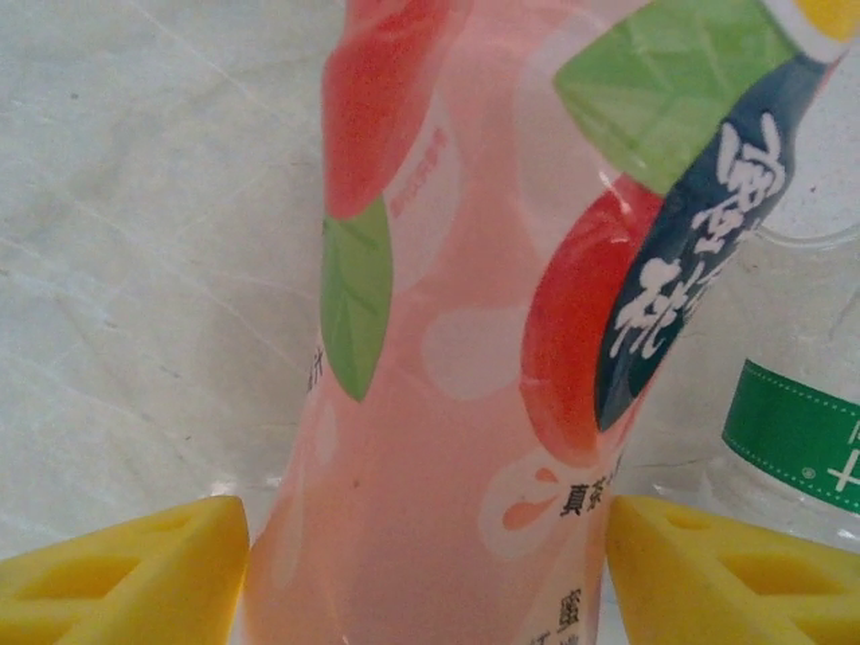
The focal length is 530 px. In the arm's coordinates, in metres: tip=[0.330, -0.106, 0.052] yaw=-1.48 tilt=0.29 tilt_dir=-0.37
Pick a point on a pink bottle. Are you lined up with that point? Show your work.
Pink bottle: at (457, 337)
Spot straight below the gripper: (426, 523)
Gap right in the image ≈ 0.000 m
Gap up in the image ≈ 0.040 m
Image right, in the arm's axes = (cos(yaw), sin(yaw)) = (cos(-1.48), sin(-1.48)) = (0.091, -0.996)
Image up, in the arm's axes = (-sin(yaw), cos(yaw)) = (0.996, 0.091)
Move = gap right × image right + gap up × image up = 0.000 × (0.091, -0.996) + 0.040 × (0.996, 0.091) = (0.040, 0.004) m
New position = tip + move = (0.330, -0.106) + (0.040, 0.004) = (0.370, -0.102) m
Length of the move = √(0.040² + 0.004²) = 0.040 m
Lined up (within 0.02 m)? 0.040 ≥ 0.02, so no
